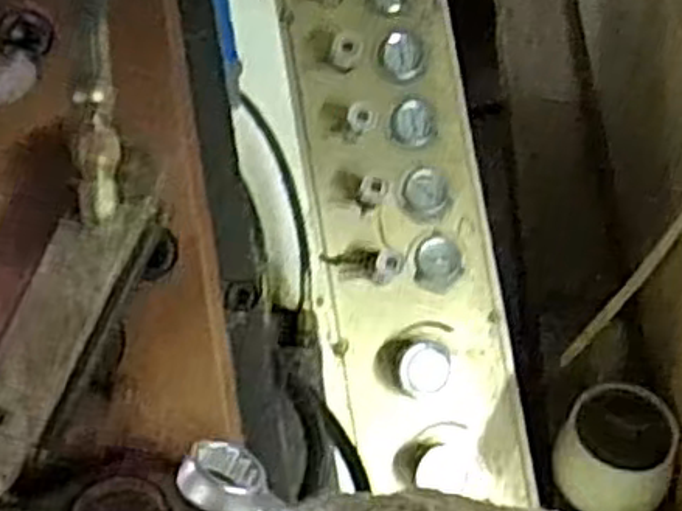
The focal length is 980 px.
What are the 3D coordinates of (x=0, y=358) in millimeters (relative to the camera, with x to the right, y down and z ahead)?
(-134, 41, 425)

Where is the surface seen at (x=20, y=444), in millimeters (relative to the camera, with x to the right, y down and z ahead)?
(-126, 76, 425)

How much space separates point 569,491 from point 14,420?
26.42 inches

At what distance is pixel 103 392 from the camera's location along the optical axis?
46.3 centimetres

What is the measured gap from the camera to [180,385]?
0.471m

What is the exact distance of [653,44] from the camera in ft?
3.638

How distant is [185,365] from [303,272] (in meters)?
0.430

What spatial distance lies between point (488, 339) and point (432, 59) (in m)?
0.293

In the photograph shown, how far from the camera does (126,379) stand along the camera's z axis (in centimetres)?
46.6

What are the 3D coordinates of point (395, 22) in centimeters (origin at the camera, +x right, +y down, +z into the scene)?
(5.7, -24.0, 100.1)

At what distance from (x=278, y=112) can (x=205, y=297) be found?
476 mm

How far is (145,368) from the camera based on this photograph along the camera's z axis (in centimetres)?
46.8

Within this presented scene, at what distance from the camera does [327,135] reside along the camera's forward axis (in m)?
0.970

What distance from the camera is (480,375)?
0.969 meters

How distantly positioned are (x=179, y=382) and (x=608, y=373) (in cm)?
75.7

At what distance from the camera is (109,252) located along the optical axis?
436 mm

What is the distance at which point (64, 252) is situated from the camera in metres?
0.432

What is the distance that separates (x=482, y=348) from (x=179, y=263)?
21.55 inches
